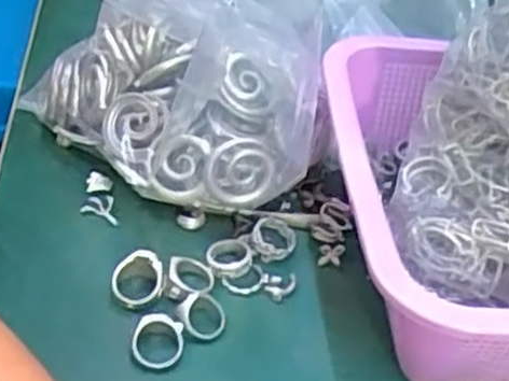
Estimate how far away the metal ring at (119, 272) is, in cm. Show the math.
Opposite edges: (138, 249), (137, 308)
Physical size: about 2.8 cm
Size in pixels = sqrt((138 - 137)^2 + (308 - 249)^2) = 59 px
Focal length: about 820 px
Depth = focal length * physical size / size in pixels = 820 * 2.8 / 59 = 38.9 cm
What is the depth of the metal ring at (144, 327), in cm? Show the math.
Opposite edges: (157, 313), (157, 370)
Physical size: about 2.6 cm
Size in pixels = 370 - 313 = 57 px
Depth = focal length * physical size / size in pixels = 820 * 2.6 / 57 = 37.4 cm
